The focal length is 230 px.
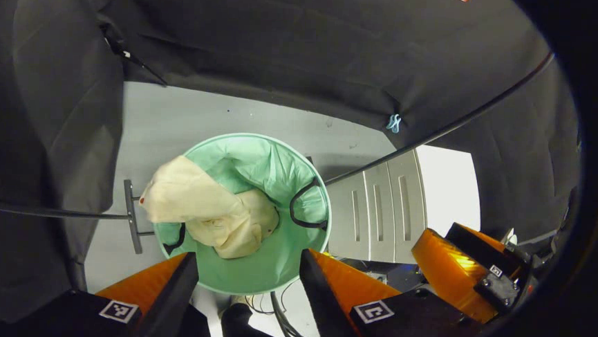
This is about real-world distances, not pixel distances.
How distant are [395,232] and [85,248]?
1.234m

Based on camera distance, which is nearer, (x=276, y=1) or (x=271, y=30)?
(x=276, y=1)

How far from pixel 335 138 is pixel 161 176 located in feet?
3.443

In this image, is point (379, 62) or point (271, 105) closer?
point (379, 62)

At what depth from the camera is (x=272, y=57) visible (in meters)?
0.778

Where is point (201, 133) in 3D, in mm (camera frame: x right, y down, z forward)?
(-470, -197, 985)

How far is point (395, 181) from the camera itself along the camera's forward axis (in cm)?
68.8

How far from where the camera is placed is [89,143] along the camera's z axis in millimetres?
576

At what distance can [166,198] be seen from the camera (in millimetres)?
440

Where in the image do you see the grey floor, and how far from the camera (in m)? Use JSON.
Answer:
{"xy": [194, 116], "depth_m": 0.991}

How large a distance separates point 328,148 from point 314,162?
139mm

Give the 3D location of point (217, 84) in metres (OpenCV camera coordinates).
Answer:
(-0.372, -0.456, 0.927)

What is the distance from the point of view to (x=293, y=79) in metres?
0.950

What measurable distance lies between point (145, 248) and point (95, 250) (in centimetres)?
26.2

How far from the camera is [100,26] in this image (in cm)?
37.8

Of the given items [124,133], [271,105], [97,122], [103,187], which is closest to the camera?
[97,122]

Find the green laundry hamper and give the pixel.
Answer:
[276, 268]

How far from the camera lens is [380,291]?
9.3 cm

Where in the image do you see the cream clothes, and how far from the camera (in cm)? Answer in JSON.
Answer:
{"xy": [212, 210], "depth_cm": 54.1}

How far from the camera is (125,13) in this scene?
0.395 m
